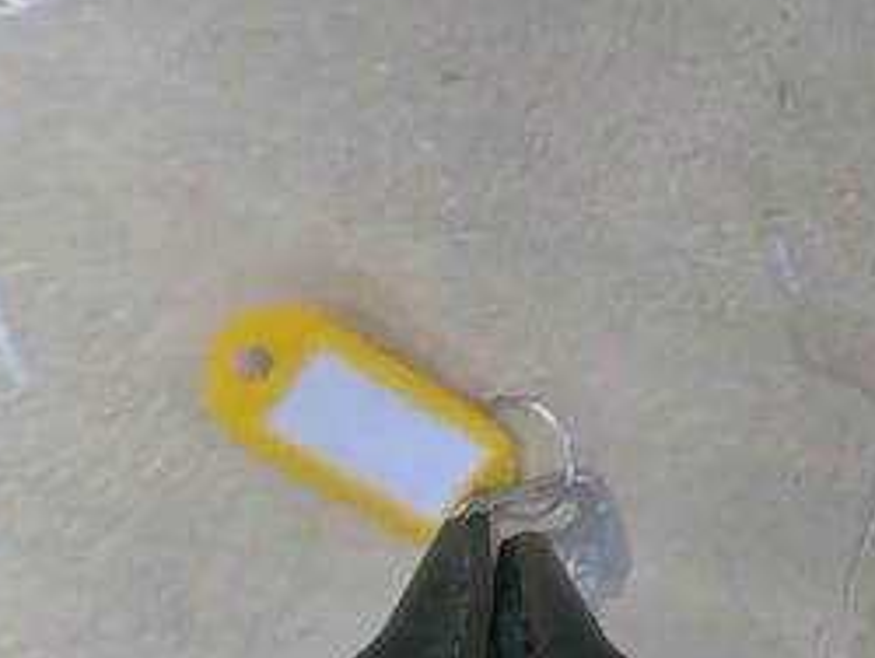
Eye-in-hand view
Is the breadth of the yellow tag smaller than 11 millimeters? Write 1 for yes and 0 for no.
0
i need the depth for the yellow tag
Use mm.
201 millimeters.
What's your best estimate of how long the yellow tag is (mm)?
44 millimeters.
